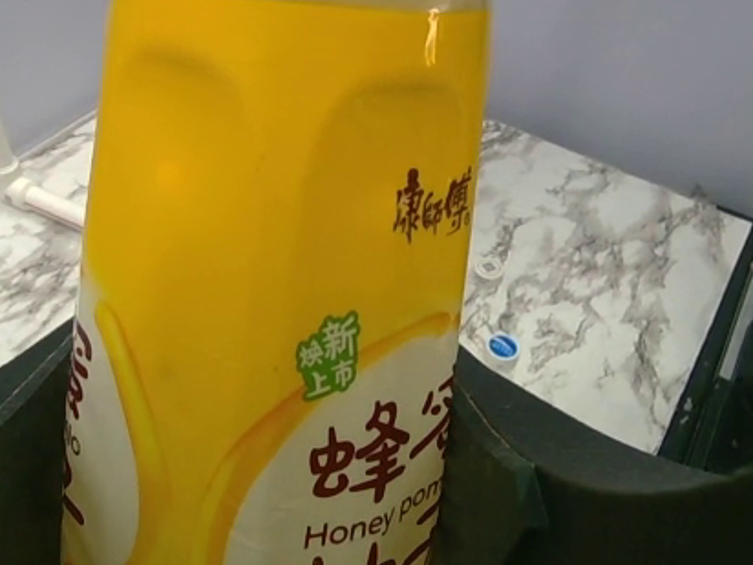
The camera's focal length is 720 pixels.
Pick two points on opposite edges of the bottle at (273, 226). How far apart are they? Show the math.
Actual size ~ 4.9 cm
Opposite edges: (89, 207), (469, 247)
Size in the image = sqrt((469 - 89)**2 + (247 - 207)**2) = 382 px
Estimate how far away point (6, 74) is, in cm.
78.2
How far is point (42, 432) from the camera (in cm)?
10.4
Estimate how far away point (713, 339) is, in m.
0.657
